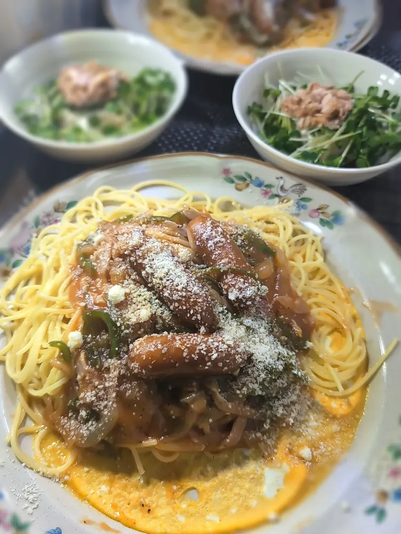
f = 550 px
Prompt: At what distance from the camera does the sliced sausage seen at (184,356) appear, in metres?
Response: Roughly 0.303 metres.

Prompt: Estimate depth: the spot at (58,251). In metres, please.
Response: Roughly 0.393 metres.

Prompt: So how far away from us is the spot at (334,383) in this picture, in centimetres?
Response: Roughly 35.3 centimetres.

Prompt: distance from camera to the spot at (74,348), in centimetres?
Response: Roughly 33.0 centimetres.

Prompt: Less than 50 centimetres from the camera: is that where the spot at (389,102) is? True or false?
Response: True.

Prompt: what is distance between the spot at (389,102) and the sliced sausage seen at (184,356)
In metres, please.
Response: Roughly 0.252 metres.

